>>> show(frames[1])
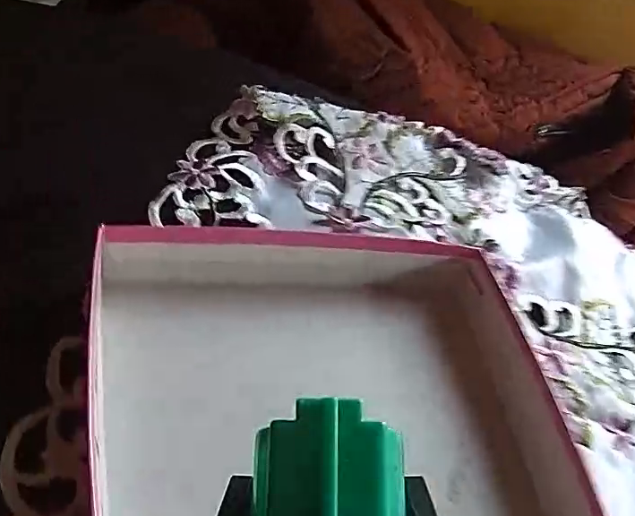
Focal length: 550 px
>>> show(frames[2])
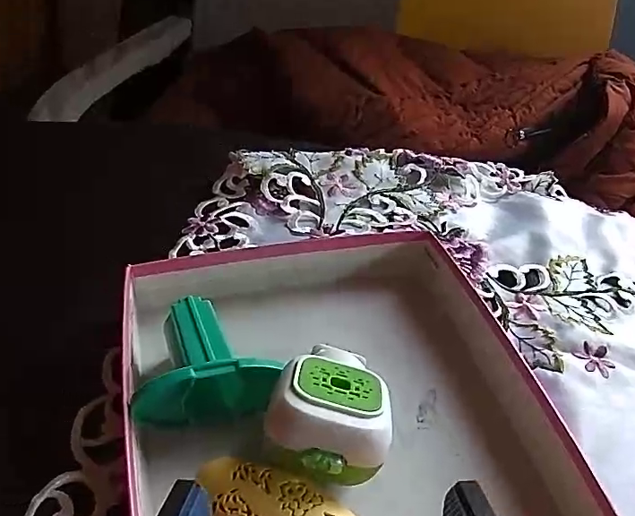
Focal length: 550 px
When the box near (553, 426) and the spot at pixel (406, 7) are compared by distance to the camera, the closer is the box near (553, 426).
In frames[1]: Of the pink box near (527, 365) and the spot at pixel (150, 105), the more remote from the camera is the spot at pixel (150, 105).
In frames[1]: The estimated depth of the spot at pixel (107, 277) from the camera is 226 mm.
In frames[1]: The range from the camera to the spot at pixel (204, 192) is 292 mm.
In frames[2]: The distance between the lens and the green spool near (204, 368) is 234 mm.
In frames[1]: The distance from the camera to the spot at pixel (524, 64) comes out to 691 mm.
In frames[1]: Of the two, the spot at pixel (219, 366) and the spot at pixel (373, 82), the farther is the spot at pixel (373, 82).
